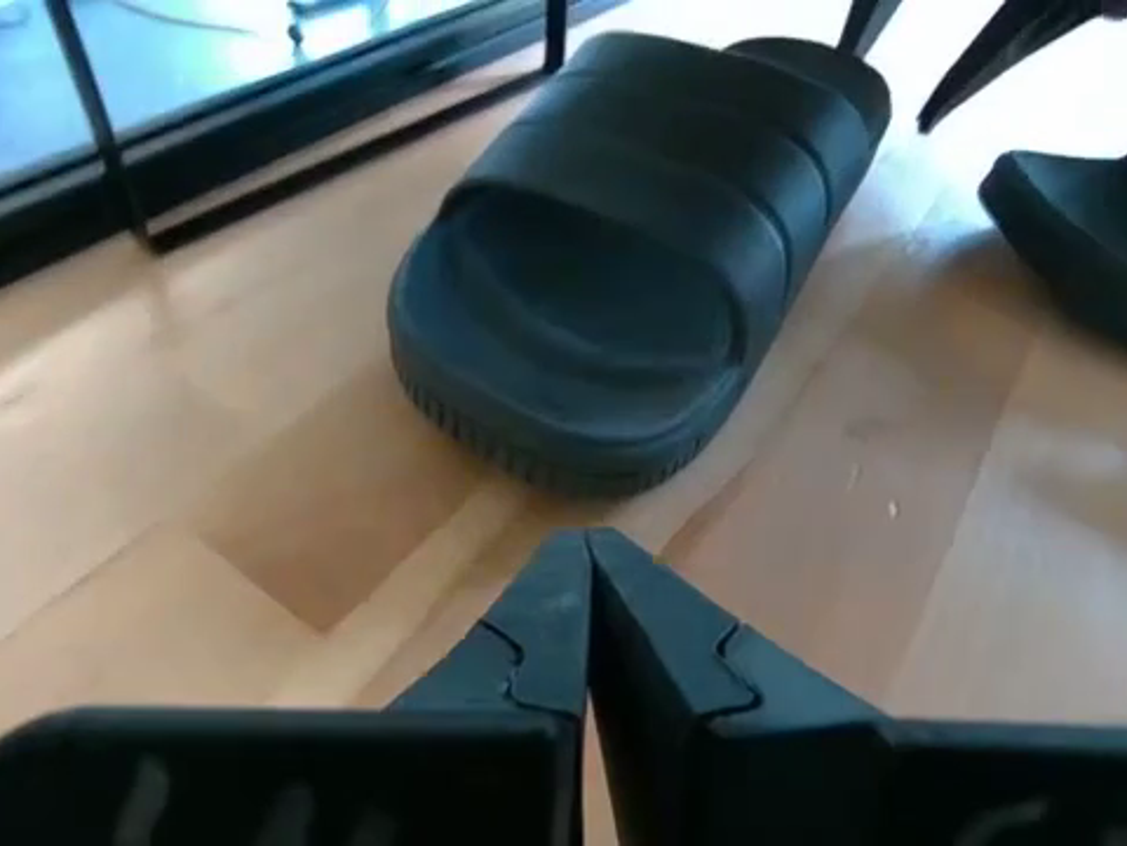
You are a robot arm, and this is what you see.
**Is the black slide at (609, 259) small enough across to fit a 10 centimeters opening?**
Yes.

